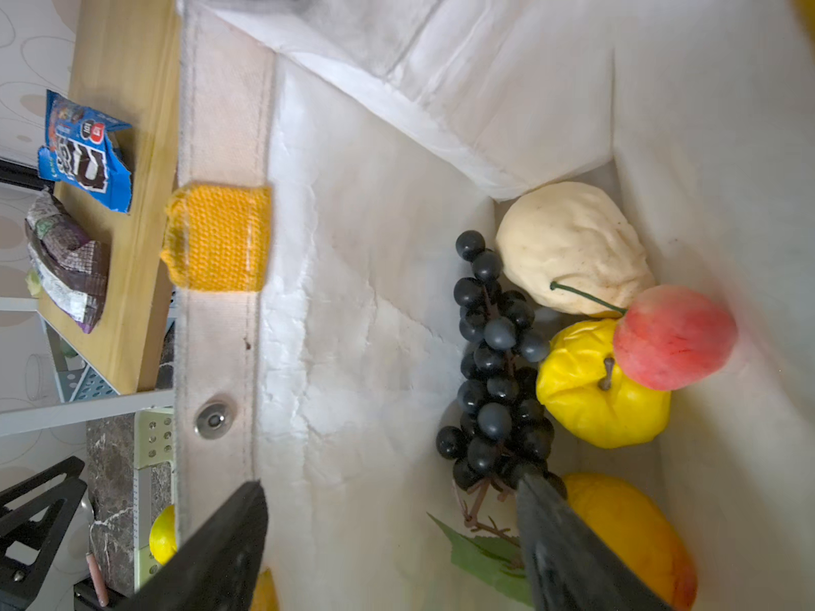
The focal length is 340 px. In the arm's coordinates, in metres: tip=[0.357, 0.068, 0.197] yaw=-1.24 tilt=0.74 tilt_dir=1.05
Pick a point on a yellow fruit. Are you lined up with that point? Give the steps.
Yellow fruit: pixel (625, 518)
Going straight down, the gripper lands at: (492, 412)
Error right in the image ≈ 0.060 m
Error up in the image ≈ -0.047 m
Image right, in the arm's axes = (cos(yaw), sin(yaw)) = (cos(-1.24), sin(-1.24)) = (0.325, -0.946)
Image up, in the arm's axes = (-sin(yaw), cos(yaw)) = (0.946, 0.325)
Move = error right * image right + error up * image up = 0.060 * (0.325, -0.946) + (-0.047) * (0.946, 0.325) = (-0.025, -0.072) m
Target = tip + move = (0.357, 0.068) + (-0.025, -0.072) = (0.332, -0.004) m
Distance to move = sqrt((-0.025)^2 + (-0.072)^2) = 0.076 m
Lined up (within 0.02 m)? 0.076 >= 0.02, so no
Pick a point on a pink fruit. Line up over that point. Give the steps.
Pink fruit: pixel (676, 332)
Going straight down, the gripper lands at: (492, 412)
Error right in the image ≈ 0.077 m
Error up in the image ≈ 0.041 m
Image right, in the arm's axes = (cos(yaw), sin(yaw)) = (cos(-1.24), sin(-1.24)) = (0.325, -0.946)
Image up, in the arm's axes = (-sin(yaw), cos(yaw)) = (0.946, 0.325)
Move = error right * image right + error up * image up = 0.077 * (0.325, -0.946) + 0.041 * (0.946, 0.325) = (0.064, -0.060) m
Target = tip + move = (0.357, 0.068) + (0.064, -0.060) = (0.421, 0.008) m
Distance to move = sqrt(0.064^2 + (-0.060)^2) = 0.088 m
Lined up already (within 0.02 m)? 0.088 >= 0.02, so no
